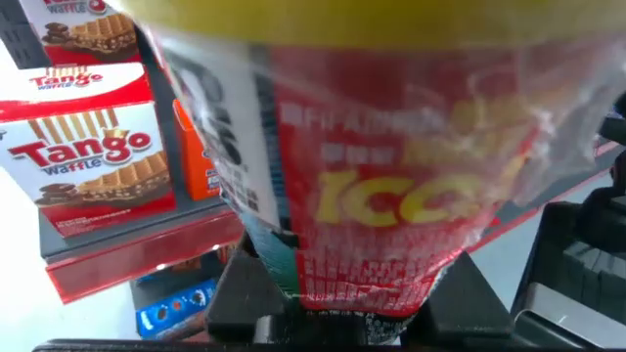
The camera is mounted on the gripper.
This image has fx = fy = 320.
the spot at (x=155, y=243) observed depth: 30.1 cm
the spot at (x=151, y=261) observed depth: 30.7 cm
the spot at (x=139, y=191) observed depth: 27.2 cm
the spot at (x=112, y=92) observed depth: 22.4 cm
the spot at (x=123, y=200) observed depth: 27.3 cm
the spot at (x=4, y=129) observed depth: 19.7 cm
